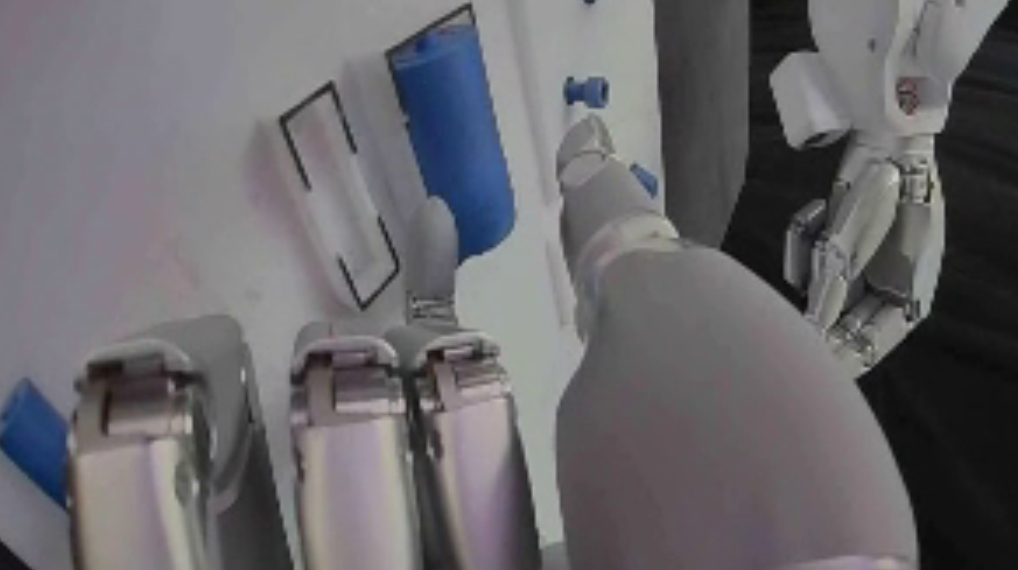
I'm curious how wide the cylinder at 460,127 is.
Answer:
roughly 1.0 inches
